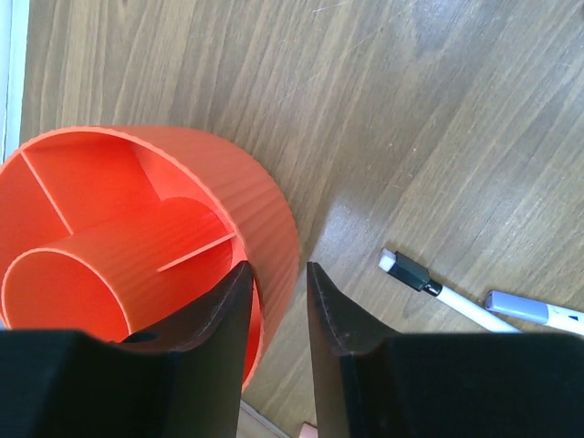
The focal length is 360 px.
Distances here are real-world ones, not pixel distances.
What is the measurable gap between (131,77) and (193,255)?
0.13 meters

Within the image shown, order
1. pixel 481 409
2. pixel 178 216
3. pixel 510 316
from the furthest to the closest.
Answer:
pixel 510 316, pixel 178 216, pixel 481 409

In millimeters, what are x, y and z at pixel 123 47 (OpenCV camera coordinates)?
(-107, -110, 222)

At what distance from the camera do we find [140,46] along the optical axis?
21.9 centimetres

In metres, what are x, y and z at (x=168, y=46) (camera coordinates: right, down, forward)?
(-0.076, -0.107, 0.214)

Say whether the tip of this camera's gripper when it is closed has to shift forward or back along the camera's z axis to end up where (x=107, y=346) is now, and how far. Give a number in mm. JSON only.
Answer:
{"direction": "back", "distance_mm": 109}

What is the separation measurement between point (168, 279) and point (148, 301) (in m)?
0.01

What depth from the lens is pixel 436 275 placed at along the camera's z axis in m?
0.22

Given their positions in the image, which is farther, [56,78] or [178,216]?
[56,78]

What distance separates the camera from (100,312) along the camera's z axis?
18.0 cm

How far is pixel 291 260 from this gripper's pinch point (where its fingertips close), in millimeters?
43

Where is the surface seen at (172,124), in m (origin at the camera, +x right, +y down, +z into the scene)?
(-0.079, -0.064, 0.230)

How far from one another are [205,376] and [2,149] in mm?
305

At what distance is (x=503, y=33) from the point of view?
17.1 centimetres

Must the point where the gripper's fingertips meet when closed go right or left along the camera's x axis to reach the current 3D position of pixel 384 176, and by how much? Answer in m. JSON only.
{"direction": "right", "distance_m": 0.059}

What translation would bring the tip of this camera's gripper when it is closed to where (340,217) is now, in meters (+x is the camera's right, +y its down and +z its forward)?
(0.035, -0.022, 0.074)

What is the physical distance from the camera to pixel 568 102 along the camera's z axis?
0.17 metres

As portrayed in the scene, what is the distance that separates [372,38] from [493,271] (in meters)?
0.15

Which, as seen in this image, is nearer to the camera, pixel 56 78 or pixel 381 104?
pixel 381 104

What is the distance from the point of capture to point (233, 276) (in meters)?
0.12

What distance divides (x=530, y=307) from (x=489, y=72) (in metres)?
0.13

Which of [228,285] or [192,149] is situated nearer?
[228,285]

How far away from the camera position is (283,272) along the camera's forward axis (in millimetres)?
175

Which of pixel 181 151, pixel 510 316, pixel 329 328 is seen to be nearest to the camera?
pixel 329 328

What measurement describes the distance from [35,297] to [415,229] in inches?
7.80

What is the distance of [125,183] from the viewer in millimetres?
199

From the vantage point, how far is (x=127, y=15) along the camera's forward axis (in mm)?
214
